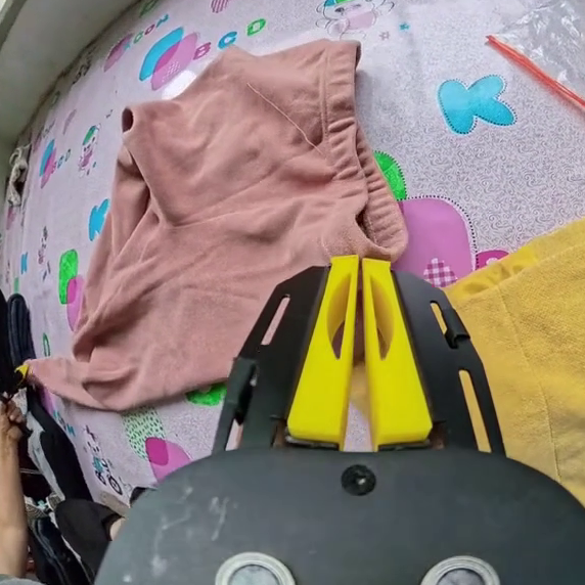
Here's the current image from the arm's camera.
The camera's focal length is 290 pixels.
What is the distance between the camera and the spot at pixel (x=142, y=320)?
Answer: 27.3 in.
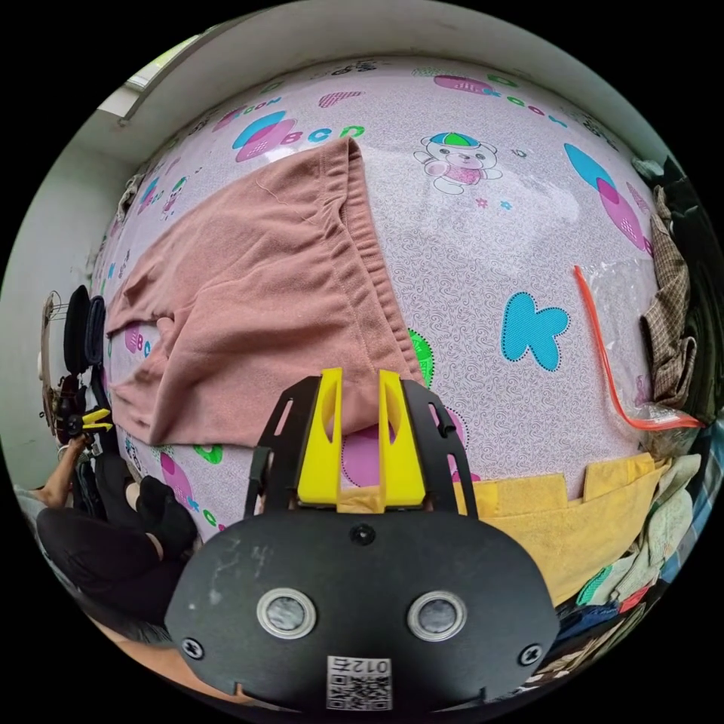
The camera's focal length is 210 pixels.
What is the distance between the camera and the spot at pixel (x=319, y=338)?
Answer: 13.9 in.
